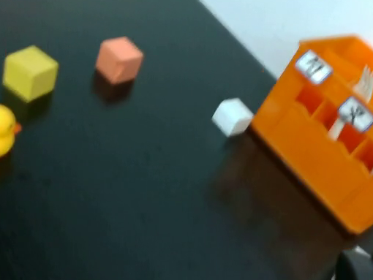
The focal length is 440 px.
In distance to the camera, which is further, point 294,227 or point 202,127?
point 202,127

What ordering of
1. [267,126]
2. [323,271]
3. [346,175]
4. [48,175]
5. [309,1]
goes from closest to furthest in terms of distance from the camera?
[48,175] → [323,271] → [346,175] → [267,126] → [309,1]

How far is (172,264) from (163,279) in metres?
0.02

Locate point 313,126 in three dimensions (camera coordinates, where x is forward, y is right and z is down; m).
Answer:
(0.527, 0.150, -0.016)

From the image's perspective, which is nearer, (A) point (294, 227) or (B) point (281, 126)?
(A) point (294, 227)

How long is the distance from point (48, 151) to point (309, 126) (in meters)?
0.30

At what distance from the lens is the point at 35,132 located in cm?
43.4

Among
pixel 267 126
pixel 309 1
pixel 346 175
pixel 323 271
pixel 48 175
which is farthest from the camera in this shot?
pixel 309 1

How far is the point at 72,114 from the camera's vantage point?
1.541ft

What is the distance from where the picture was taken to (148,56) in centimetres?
59.8

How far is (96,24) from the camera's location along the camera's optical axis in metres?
0.60

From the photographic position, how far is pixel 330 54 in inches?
21.64

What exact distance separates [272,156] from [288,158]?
0.066 ft

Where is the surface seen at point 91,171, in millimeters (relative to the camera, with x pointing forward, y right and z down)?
(428, -91, 31)

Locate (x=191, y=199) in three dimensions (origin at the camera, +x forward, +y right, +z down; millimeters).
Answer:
(455, 6, 61)

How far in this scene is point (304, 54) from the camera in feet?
1.64

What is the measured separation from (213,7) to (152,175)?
42.5cm

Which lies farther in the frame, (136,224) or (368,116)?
(368,116)

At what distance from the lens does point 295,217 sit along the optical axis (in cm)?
50.0

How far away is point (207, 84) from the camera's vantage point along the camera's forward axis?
2.001 ft

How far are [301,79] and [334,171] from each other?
115 mm

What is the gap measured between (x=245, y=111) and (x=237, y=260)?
0.21 m

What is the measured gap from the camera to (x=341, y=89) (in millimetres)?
484
